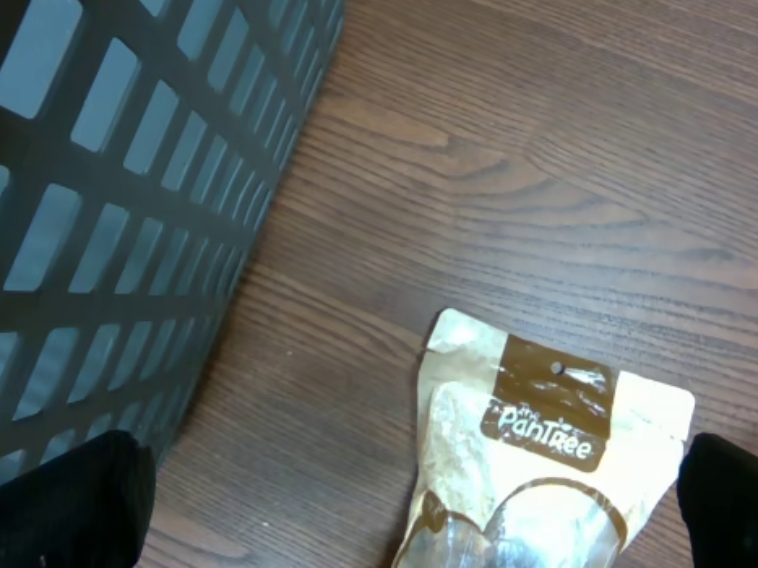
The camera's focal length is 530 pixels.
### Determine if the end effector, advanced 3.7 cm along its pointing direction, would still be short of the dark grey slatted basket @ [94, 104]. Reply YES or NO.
YES

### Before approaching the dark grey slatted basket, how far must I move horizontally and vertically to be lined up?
left 7.1 cm, then up 5.5 cm

